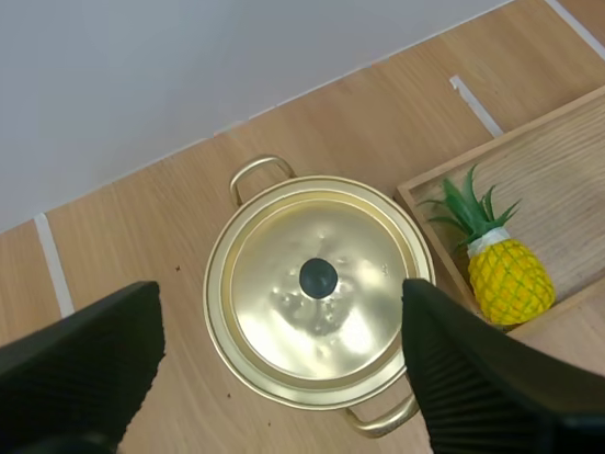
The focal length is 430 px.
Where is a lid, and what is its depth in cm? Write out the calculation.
Pixel: (362, 305)
Edges: (277, 403), (351, 180)
Apparent span = √((351 - 277)² + (403 - 180)²) = 235 px
Real span ≈ 17.1 cm
Depth = focal length × real span / apparent span = 430 × 17.1 / 235 = 31.3 cm
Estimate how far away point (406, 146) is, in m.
0.438
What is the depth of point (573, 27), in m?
0.488
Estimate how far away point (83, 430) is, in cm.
8.0
